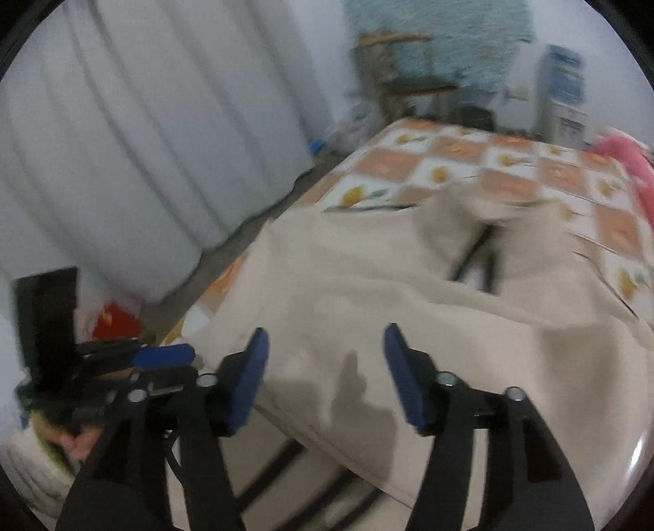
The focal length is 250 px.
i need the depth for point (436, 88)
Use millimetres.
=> around 941 mm
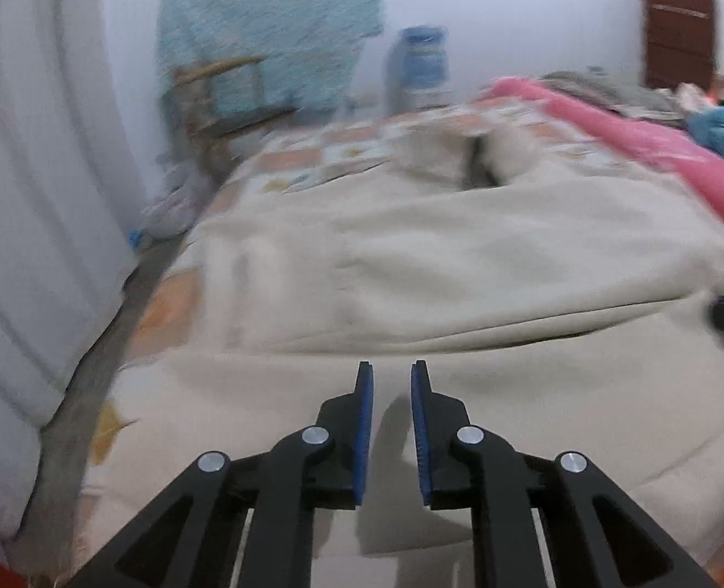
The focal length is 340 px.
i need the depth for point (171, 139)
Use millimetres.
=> around 1653 mm
